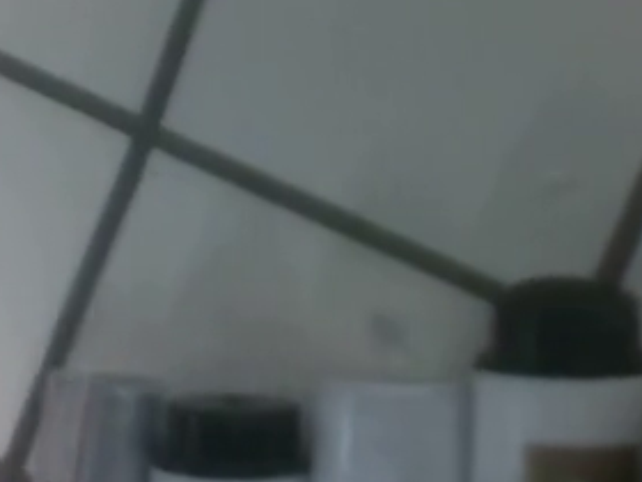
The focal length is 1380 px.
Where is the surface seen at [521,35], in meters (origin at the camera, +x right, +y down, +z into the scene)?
(0.021, -0.021, 0.144)

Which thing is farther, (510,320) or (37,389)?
(37,389)

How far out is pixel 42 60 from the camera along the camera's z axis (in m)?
0.16

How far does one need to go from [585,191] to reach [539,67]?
1.4cm

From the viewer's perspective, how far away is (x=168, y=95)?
154 millimetres

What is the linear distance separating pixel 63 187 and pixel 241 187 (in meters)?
0.02

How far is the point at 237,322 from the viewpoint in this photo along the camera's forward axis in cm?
15.1

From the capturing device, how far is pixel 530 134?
144 millimetres

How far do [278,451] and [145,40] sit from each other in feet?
0.16

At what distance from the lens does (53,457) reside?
155 mm

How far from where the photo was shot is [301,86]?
0.493 feet

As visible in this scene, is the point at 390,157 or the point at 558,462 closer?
the point at 558,462

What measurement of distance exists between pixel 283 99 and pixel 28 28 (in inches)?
1.25

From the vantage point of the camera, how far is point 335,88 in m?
0.15

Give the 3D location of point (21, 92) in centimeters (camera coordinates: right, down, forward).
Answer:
(-3.4, -1.7, 15.8)

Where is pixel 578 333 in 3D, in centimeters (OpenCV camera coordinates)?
(2.4, 0.9, 13.1)

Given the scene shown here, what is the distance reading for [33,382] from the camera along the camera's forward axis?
158 mm

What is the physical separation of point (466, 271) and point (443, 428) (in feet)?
0.06

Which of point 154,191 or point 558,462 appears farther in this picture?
point 154,191

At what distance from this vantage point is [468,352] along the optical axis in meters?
0.14
